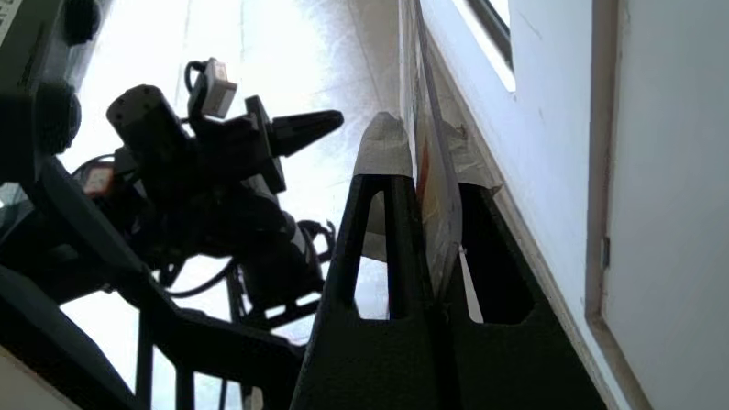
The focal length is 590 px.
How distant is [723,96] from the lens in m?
0.634

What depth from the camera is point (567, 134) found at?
110.7 centimetres

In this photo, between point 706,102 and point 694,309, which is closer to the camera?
point 706,102

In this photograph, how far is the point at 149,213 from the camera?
22.83 inches

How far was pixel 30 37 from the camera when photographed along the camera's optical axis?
0.512ft

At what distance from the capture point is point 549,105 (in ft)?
3.771

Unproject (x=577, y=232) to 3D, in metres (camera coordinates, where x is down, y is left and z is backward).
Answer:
(0.056, -0.440, -1.233)

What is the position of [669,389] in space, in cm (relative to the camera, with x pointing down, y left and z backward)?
(33.1, -54.9, -108.5)

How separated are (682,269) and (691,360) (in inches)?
6.82

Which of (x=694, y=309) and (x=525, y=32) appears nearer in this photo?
(x=694, y=309)

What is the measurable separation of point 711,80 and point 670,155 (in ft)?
0.550

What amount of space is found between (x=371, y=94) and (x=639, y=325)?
1.781m

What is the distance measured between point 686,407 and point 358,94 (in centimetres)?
197.8

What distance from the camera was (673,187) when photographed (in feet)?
2.655

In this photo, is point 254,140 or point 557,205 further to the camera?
point 557,205

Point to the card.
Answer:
(414,58)

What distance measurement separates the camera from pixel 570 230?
1.275 meters

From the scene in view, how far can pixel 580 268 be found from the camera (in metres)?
1.281
